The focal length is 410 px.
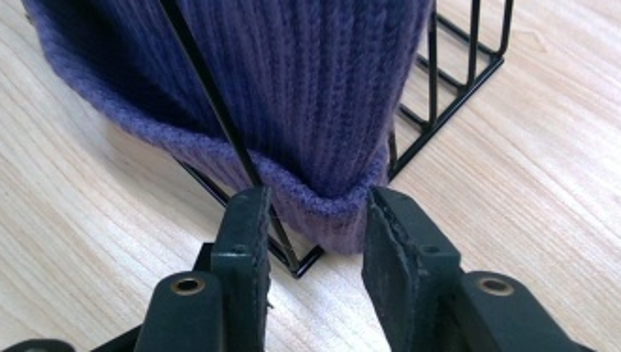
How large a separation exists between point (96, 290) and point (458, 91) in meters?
0.191

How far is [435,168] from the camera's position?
195mm

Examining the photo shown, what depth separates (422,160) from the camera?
0.642 feet

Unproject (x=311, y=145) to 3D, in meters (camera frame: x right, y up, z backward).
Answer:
(0.000, 0.008, -0.108)

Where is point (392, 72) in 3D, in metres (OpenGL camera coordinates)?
(0.017, 0.022, -0.089)

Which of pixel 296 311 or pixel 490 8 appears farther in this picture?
pixel 490 8

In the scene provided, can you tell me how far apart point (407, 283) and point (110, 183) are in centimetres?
14.6

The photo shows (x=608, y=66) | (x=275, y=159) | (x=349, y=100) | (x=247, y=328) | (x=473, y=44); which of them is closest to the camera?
(x=247, y=328)

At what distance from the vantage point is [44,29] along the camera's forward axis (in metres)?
0.145

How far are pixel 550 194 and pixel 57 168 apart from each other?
0.224 meters

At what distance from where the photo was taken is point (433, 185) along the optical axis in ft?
0.626

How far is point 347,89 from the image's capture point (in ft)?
0.304

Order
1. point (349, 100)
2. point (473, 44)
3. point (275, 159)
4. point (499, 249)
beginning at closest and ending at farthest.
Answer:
1. point (349, 100)
2. point (275, 159)
3. point (499, 249)
4. point (473, 44)

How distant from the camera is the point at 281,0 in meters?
0.080

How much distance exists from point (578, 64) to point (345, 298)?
0.599ft

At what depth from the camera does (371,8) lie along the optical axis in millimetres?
78

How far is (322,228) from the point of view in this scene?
0.120 meters

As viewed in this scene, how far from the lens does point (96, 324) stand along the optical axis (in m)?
0.149

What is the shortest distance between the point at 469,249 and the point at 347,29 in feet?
0.426

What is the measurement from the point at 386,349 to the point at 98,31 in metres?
0.170

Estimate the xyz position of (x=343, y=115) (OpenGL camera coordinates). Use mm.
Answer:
(8, 14, -98)

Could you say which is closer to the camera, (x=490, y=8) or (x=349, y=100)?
(x=349, y=100)

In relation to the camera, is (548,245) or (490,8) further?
(490,8)
